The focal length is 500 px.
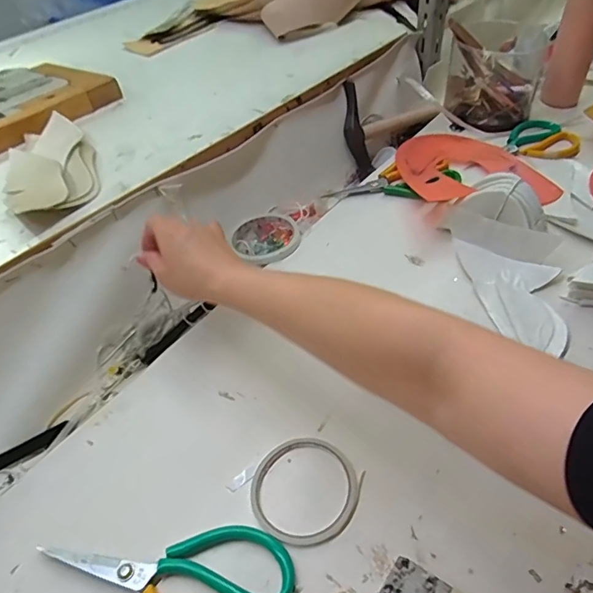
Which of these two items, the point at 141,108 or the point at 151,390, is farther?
the point at 141,108

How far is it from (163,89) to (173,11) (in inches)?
13.57

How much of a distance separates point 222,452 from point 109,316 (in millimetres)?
209

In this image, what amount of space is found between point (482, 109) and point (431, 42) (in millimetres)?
167

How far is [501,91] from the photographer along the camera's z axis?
30.81 inches

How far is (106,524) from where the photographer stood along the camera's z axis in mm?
409

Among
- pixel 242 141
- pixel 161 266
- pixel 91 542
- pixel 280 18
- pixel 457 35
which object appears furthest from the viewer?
pixel 280 18

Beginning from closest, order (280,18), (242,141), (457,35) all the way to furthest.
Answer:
(242,141) → (457,35) → (280,18)

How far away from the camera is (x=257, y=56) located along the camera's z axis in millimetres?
795

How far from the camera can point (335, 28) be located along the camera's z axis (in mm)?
857

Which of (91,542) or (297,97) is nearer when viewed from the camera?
(91,542)

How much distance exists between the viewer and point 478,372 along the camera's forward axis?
29.2 cm

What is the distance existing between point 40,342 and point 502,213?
518 mm

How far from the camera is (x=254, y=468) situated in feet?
1.41

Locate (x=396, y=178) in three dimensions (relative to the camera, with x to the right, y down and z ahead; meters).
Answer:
(0.145, -0.167, 0.707)

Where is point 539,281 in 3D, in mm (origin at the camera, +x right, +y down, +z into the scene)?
(280, -17, 546)

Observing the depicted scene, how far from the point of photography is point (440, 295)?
1.826 feet

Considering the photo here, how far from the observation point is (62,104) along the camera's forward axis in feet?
2.22

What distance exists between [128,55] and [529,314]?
2.394ft

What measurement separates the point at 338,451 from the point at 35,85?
0.65 m

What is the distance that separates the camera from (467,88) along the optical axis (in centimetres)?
79.2

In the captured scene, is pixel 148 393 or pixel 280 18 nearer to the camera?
pixel 148 393

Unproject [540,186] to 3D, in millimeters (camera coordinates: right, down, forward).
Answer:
(354, -159, 692)
